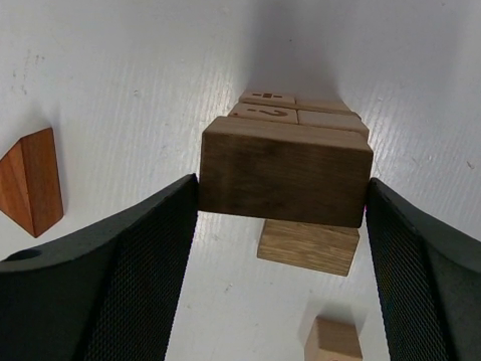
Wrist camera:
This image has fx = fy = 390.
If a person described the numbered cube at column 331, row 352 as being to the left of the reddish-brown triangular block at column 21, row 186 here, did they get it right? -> no
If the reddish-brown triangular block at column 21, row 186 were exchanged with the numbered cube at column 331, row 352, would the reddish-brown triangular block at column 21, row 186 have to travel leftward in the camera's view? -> no
